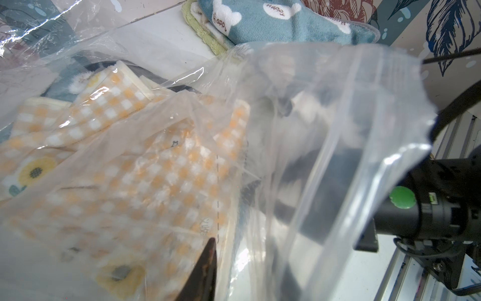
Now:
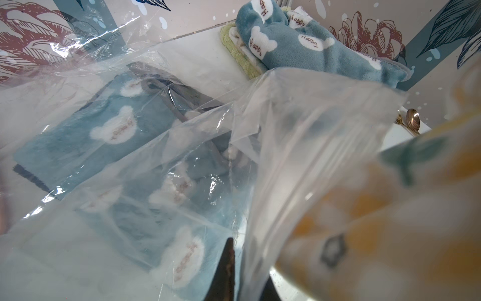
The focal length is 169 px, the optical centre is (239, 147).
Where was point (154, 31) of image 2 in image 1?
[106, 16]
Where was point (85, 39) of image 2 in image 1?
[23, 30]
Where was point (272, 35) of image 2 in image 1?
[236, 7]
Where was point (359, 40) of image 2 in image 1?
[331, 6]
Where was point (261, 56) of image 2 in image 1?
[226, 32]
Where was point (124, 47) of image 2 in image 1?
[72, 35]
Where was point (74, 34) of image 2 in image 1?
[8, 26]
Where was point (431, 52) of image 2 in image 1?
[401, 11]
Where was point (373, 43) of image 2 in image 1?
[345, 8]
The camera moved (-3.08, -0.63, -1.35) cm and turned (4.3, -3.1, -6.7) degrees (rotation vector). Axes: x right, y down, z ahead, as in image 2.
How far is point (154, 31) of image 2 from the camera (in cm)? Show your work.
Same point in image 1: (106, 16)
Lens distortion: small, but non-square pixels can throw off triangulation
Depth by eye ~ 44.8 cm
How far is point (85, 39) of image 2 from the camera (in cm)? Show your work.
Same point in image 1: (23, 30)
Lens distortion: small, but non-square pixels can throw off triangulation
Depth by eye ~ 37.8 cm
